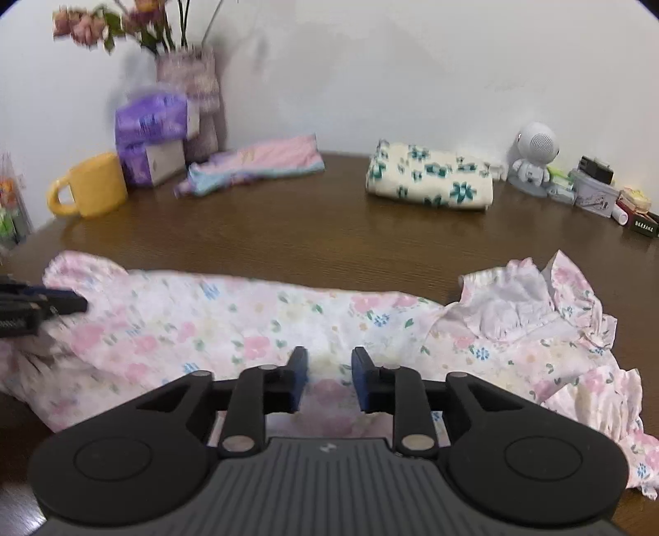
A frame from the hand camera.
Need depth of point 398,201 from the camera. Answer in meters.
0.382 m
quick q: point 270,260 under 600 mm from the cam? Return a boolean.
true
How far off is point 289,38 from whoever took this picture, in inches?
18.4 in
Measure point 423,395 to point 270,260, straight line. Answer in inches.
8.5 in
